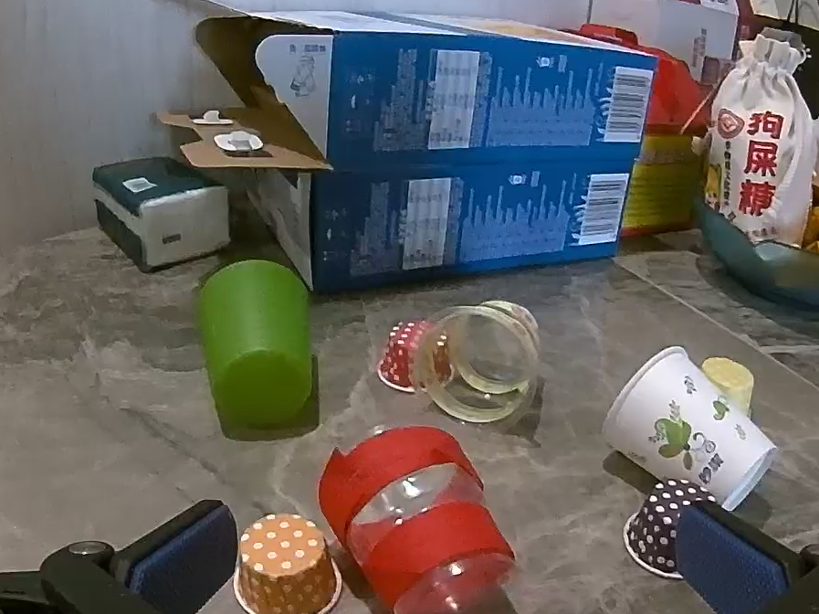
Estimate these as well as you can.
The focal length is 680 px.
<question>If I put my fingers on the right side of the white paper cup seen at (x=687, y=429), from the camera's view, are they between the white paper cup seen at (x=687, y=429) and the green cup seen at (x=257, y=342)? Return JSON.</question>
<answer>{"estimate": "no"}</answer>
<question>Tracing a straight line with your finger from the tissue pack toward the white paper cup seen at (x=687, y=429), do you move right or left? Return JSON.</question>
<answer>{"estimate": "right"}</answer>
<question>Splitting the image down the middle and listing items per half, on which half's list, right or left, does the green cup seen at (x=257, y=342) appear? Return JSON.</question>
<answer>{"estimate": "left"}</answer>
<question>If the hand sits mid-frame, which side of it, right or left, has less room to spare because of the tissue pack? Return JSON.</question>
<answer>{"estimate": "left"}</answer>
<question>Viewing this photo on a small screen that starts at the top and scrolls down, which of the tissue pack or the green cup seen at (x=257, y=342) comes into view last? Return JSON.</question>
<answer>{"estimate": "the green cup"}</answer>
